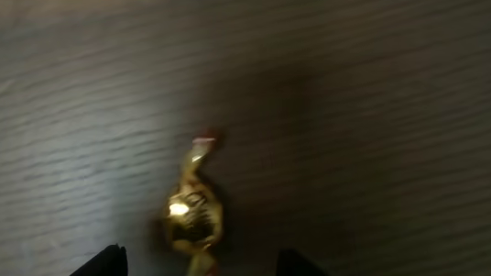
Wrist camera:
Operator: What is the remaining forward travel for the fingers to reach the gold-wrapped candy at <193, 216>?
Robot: 0.9 centimeters
